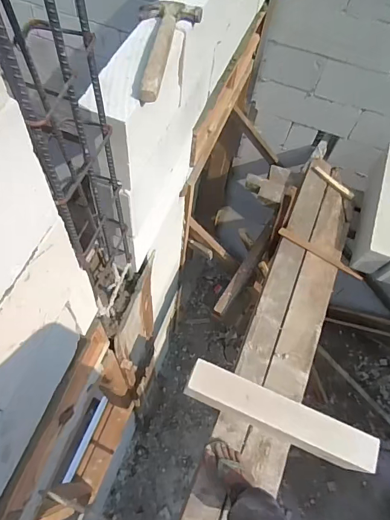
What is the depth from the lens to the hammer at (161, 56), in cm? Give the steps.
Opposite edges: (156, 1), (154, 102)
Real size across the line of sight ≈ 19.8 cm
Size in the image = √((156 - 154)² + (102 - 1)²) = 101 px
Focal length ≈ 370 px
Depth = focal length × real size / size in the image = 370 × 19.8 / 101 = 72.5 cm
